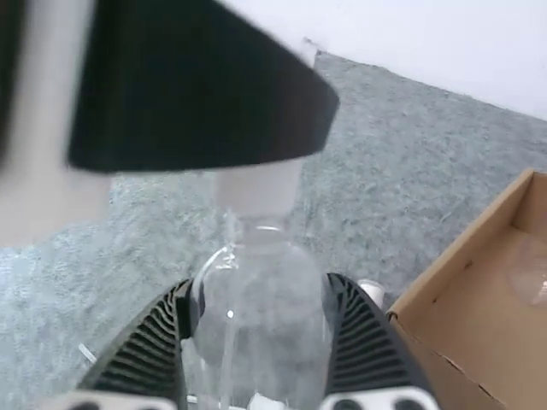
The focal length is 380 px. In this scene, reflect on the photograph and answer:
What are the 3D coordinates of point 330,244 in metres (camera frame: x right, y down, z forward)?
(0.038, 0.030, 0.299)

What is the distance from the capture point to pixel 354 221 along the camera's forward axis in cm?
31.4

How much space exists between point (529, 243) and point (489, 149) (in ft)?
0.39

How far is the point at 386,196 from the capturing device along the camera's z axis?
333mm

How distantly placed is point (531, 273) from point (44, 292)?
0.35 metres

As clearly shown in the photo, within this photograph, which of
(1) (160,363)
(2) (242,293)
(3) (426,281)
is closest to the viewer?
(1) (160,363)

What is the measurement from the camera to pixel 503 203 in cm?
27.0

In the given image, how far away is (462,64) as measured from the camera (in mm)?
438

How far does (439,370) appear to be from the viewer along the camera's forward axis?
20.4 centimetres

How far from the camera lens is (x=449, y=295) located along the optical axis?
0.27m

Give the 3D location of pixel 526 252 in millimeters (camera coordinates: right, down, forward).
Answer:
(181, 34, 285)

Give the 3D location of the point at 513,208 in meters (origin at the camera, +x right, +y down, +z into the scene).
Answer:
(0.174, 0.002, 0.290)

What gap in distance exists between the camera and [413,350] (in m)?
0.21

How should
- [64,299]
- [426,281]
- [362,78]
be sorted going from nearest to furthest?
[426,281] < [64,299] < [362,78]

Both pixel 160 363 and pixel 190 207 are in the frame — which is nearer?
pixel 160 363

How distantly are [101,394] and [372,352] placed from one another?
5.9 cm

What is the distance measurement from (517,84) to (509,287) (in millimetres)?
254

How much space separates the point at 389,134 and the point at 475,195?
10.7cm

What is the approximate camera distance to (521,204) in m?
0.29

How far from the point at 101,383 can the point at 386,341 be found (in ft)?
0.21

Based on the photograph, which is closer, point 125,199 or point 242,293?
point 242,293

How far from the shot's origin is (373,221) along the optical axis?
0.31m

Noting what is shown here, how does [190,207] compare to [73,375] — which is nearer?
[73,375]
